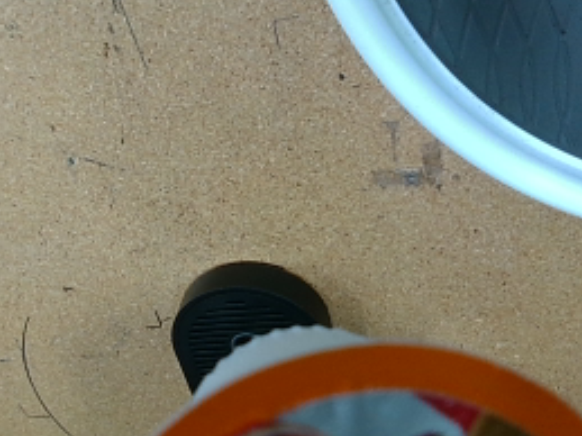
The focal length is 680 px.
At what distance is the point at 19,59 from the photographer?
0.431 m

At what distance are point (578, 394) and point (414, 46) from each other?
415mm

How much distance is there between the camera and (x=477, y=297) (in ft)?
1.608

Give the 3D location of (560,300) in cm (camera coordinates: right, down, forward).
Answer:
(18.8, 5.7, 48.2)

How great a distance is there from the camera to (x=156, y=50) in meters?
0.415

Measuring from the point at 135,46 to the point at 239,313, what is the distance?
19.5cm

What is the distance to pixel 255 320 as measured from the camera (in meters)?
0.492

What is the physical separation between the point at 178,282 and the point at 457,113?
344 millimetres

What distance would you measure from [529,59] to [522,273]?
0.289m

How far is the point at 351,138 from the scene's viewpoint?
0.431m

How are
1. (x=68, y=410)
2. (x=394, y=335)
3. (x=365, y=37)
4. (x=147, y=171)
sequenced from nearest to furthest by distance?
1. (x=365, y=37)
2. (x=147, y=171)
3. (x=394, y=335)
4. (x=68, y=410)

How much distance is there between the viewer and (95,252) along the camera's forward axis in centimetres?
51.4

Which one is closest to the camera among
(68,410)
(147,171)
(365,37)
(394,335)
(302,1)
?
(365,37)

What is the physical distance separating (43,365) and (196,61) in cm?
32.7

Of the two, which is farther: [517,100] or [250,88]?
[250,88]

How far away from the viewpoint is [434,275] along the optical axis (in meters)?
0.484

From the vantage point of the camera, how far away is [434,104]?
0.695 feet

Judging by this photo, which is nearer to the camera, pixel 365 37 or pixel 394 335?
pixel 365 37

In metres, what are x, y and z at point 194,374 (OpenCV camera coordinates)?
(-0.075, 0.122, 0.533)

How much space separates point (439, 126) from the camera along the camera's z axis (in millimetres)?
214

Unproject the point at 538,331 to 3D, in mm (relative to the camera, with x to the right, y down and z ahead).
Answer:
(179, 82, 501)

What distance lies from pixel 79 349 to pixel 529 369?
1.190 ft

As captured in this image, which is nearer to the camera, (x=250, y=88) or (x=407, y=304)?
(x=250, y=88)
